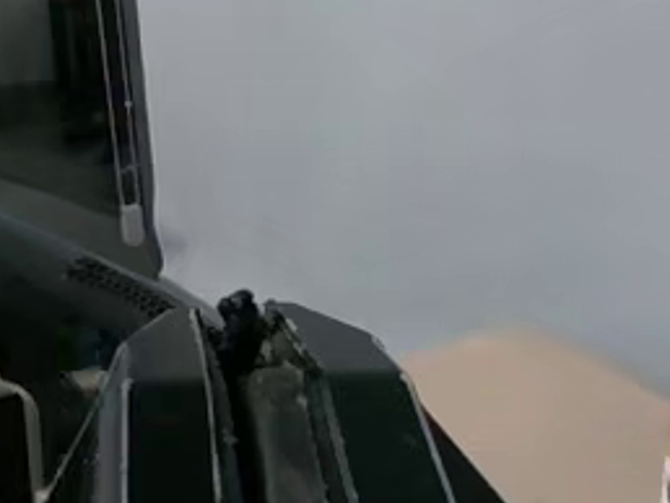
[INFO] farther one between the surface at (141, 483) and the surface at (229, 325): the surface at (229, 325)
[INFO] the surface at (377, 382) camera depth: 8 centimetres
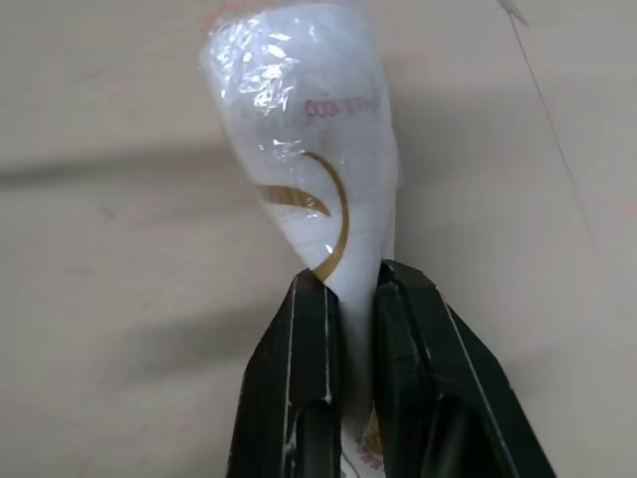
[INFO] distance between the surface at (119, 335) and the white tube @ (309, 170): 6 centimetres
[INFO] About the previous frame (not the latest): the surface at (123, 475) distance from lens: 7 centimetres
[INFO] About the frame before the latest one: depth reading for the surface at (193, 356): 8 centimetres
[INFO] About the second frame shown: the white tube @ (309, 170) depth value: 8 centimetres
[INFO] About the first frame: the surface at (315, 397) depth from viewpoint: 8 centimetres
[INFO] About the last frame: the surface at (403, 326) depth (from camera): 7 centimetres
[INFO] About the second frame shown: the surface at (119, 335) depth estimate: 10 centimetres
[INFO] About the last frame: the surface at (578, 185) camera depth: 15 centimetres
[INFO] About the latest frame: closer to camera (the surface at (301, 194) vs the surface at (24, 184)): the surface at (301, 194)
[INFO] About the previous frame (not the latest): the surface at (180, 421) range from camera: 7 centimetres
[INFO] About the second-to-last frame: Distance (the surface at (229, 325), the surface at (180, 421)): 2 centimetres
